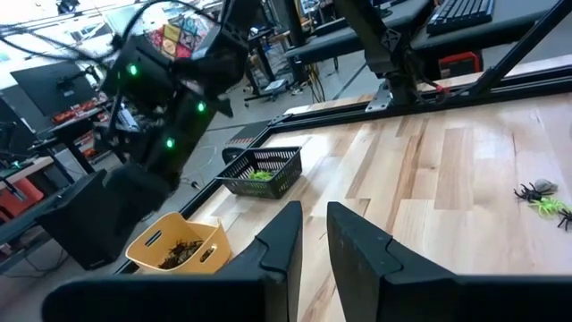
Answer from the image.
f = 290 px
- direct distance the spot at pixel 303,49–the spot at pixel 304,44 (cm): 5.4
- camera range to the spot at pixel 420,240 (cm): 33.8
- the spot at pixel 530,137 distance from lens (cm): 41.7
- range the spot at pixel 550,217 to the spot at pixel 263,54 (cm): 470.5
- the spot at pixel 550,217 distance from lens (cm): 30.1
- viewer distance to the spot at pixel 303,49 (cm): 104.7
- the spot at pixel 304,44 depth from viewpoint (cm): 108.7
